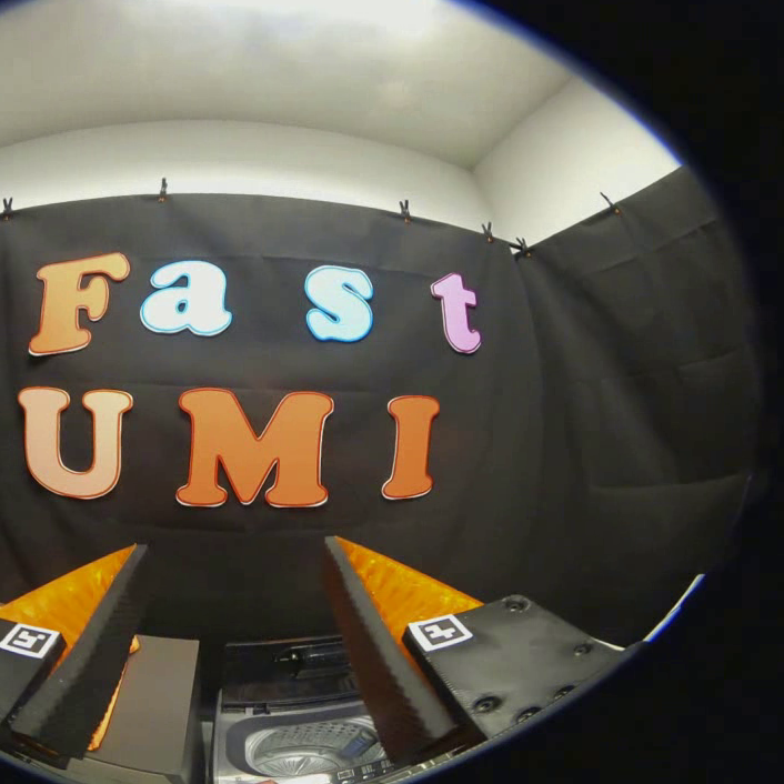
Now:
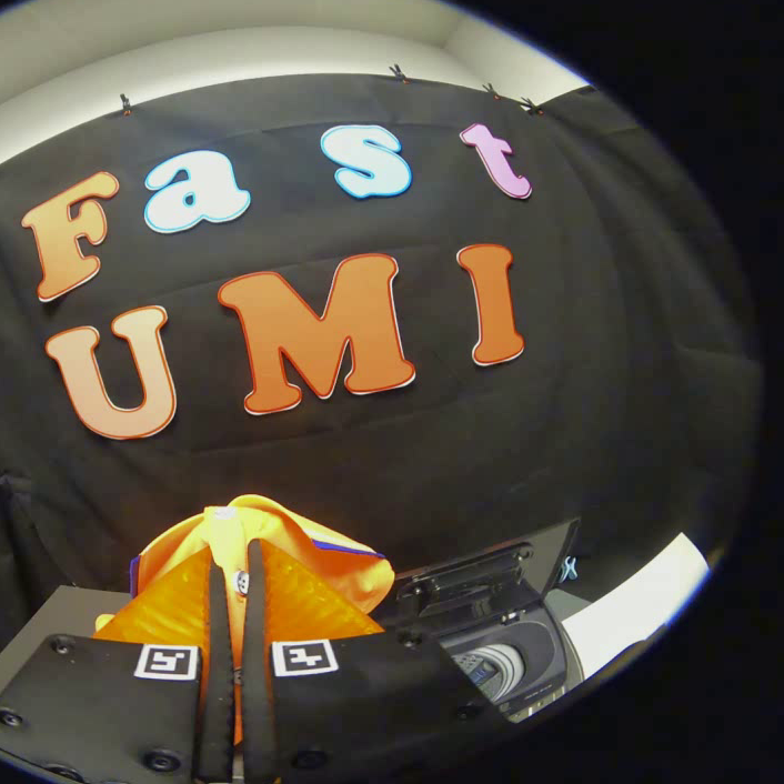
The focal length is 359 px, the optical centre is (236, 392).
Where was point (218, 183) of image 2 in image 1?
[209, 298]
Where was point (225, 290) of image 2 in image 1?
[187, 396]
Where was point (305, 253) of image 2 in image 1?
[261, 380]
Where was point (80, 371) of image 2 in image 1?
[42, 426]
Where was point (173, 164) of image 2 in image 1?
[180, 268]
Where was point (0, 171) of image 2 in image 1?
[36, 212]
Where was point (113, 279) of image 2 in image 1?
[97, 356]
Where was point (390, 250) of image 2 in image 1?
[332, 391]
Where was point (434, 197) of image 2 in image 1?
[386, 347]
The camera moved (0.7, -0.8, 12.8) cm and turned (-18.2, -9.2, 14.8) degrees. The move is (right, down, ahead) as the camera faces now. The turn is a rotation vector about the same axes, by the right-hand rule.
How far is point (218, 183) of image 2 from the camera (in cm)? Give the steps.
Same point in image 1: (209, 298)
Lens distortion: too large to triangulate
Estimated depth ~ 67.6 cm
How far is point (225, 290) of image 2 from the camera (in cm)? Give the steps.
Same point in image 1: (187, 396)
Lens distortion: too large to triangulate
Estimated depth ~ 71.4 cm
